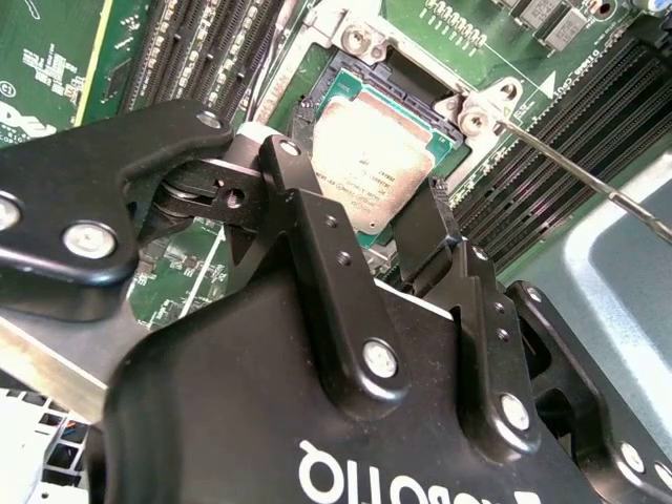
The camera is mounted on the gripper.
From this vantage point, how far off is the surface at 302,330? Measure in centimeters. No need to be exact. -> That's 7 centimeters.
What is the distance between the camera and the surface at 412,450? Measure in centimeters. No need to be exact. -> The depth is 7 centimeters.
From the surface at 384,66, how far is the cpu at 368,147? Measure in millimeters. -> Estimated: 25 millimeters.
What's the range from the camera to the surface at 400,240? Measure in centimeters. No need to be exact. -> 15 centimeters.
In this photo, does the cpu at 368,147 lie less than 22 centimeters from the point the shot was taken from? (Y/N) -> Y.
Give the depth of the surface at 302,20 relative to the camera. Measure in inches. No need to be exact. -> I'd say 5 inches.
